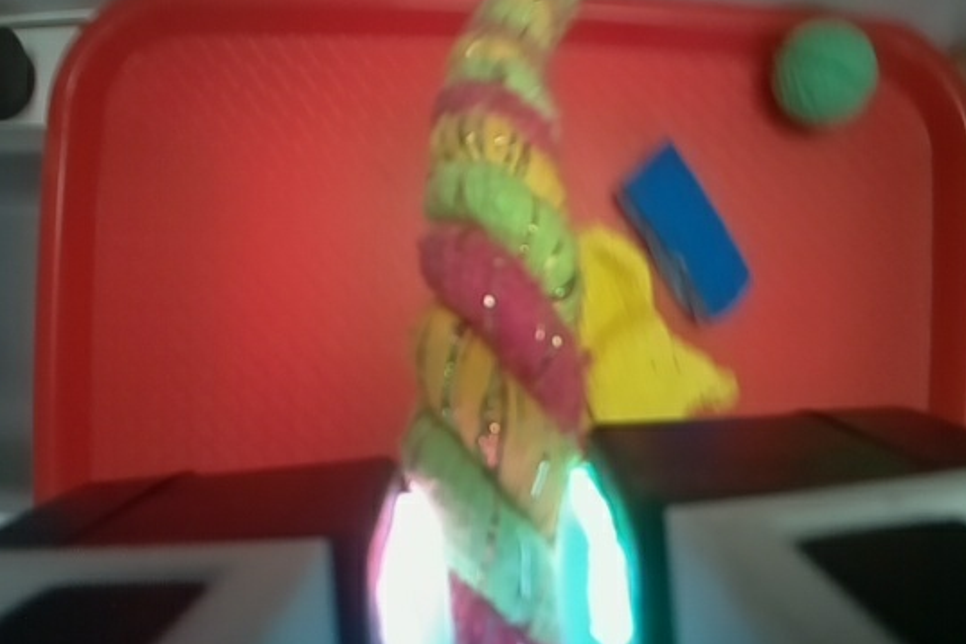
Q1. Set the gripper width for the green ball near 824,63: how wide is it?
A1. 0.038 meters

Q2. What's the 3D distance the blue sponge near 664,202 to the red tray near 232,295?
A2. 0.180 meters

